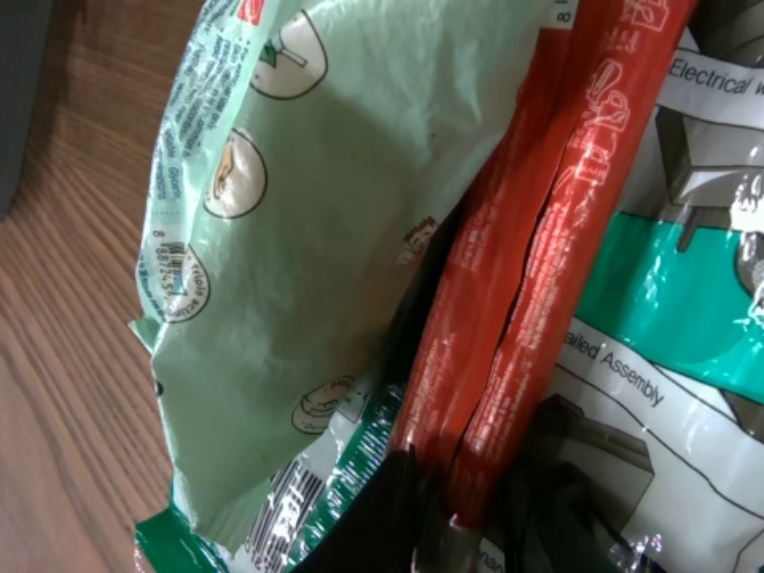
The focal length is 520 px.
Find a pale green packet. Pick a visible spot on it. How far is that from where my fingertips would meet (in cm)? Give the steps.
Where the fingertips would meet: pixel (458, 475), depth ≈ 9.5 cm
Pale green packet: pixel (331, 128), depth ≈ 6.8 cm
Forward = object depth - fingertip depth = 6.8 - 9.5 = -2.7 cm
Right of the fingertips ≈ -1.7 cm
Down from the fingertips ≈ -5.6 cm
Total distance = sqrt(forward^2 + right^2 + down^2) = sqrt((-2.7)^2 + (-1.7)^2 + (-5.6)^2) = 6.4 cm
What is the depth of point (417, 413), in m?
0.090
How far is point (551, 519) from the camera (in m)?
0.066
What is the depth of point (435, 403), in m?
0.088
